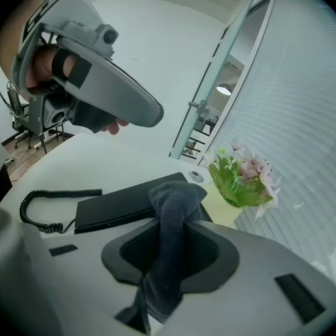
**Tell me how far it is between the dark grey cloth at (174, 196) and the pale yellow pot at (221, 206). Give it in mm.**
About 155 mm.

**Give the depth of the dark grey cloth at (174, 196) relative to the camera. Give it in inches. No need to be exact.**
The dark grey cloth at (174, 196) sits about 4 in away.

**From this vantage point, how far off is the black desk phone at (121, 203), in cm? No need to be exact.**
The black desk phone at (121, 203) sits about 13 cm away.

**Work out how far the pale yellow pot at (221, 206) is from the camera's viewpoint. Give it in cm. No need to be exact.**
Its depth is about 20 cm.

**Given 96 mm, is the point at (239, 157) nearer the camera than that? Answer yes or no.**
no

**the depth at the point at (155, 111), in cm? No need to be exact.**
About 7 cm from the camera.

